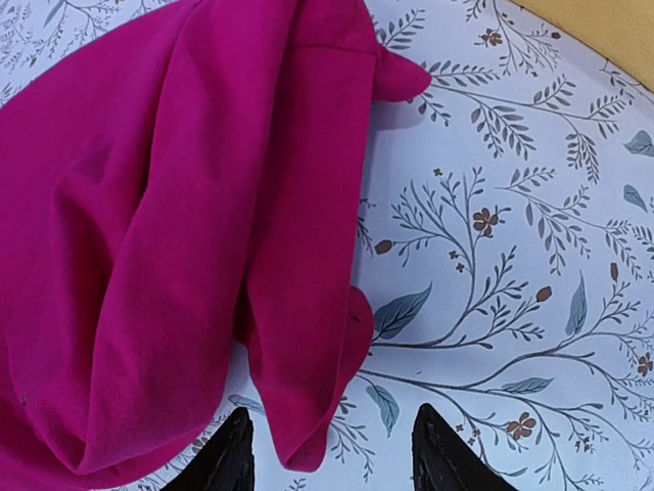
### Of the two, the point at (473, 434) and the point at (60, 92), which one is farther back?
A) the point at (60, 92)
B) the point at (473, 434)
A

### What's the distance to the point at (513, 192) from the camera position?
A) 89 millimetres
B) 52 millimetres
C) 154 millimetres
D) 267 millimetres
C

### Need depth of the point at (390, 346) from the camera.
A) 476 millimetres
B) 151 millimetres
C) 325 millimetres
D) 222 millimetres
B

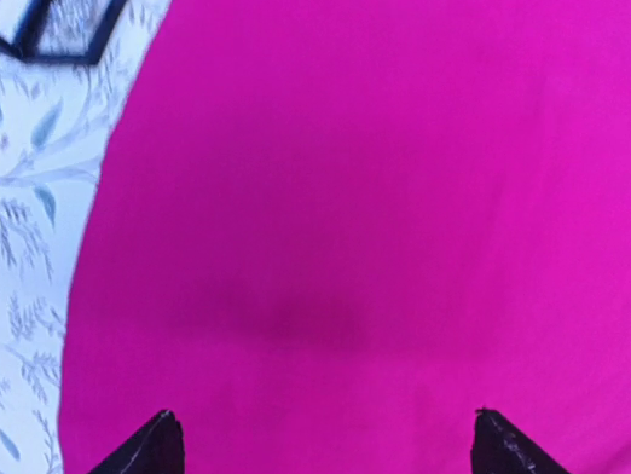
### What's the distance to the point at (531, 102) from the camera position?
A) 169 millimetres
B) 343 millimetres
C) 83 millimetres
A

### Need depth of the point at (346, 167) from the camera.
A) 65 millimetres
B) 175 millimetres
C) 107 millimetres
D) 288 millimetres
B

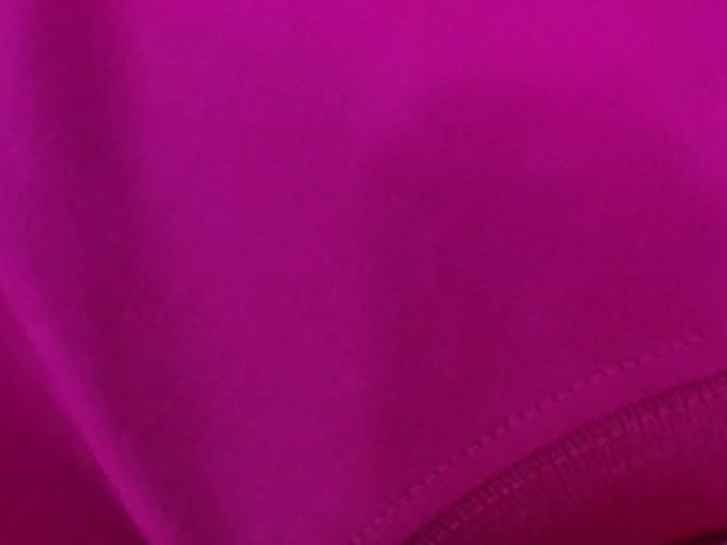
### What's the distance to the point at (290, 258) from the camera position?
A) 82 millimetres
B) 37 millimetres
A

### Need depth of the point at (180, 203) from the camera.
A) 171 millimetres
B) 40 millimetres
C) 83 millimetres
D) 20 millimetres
C

